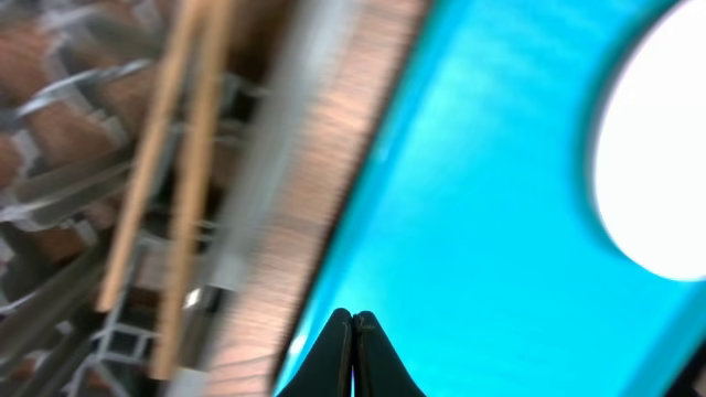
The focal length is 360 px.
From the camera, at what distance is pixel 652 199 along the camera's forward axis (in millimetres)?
242

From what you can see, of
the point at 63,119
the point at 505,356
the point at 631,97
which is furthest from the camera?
the point at 505,356

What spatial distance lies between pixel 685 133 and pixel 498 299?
0.538ft

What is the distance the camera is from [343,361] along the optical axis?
67 mm

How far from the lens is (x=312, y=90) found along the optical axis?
0.132 m

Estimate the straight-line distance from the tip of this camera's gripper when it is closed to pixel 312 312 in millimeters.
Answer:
134

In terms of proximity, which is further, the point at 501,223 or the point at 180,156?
the point at 501,223

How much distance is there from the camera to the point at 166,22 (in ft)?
0.540

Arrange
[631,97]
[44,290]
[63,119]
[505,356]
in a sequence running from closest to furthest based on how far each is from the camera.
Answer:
1. [44,290]
2. [63,119]
3. [631,97]
4. [505,356]

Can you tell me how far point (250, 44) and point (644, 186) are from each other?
0.862ft

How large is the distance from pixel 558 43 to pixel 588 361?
246 millimetres

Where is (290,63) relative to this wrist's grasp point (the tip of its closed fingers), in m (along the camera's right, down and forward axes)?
(-0.022, -0.082, 0.032)

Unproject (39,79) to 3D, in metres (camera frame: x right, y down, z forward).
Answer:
(-0.146, -0.056, 0.164)

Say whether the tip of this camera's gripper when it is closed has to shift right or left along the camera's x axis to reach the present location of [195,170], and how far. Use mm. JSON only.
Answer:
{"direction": "left", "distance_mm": 57}

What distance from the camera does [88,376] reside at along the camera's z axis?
0.201 metres

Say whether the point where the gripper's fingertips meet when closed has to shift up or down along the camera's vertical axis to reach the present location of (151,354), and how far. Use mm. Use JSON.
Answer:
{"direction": "down", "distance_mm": 53}

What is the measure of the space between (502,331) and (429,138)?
0.511ft

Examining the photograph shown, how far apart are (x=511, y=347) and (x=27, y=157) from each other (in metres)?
0.320

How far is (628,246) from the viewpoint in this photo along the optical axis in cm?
24.8

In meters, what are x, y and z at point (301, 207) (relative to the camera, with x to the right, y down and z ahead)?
(-0.030, 0.005, 0.206)

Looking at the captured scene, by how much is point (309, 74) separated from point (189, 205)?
6.4cm

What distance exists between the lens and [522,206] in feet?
0.758

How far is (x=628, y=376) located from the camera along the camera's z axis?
300mm

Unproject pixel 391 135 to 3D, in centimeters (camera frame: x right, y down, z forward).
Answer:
(2.0, -3.6, 20.1)

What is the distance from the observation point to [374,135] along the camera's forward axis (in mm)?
202

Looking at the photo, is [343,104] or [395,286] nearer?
[343,104]
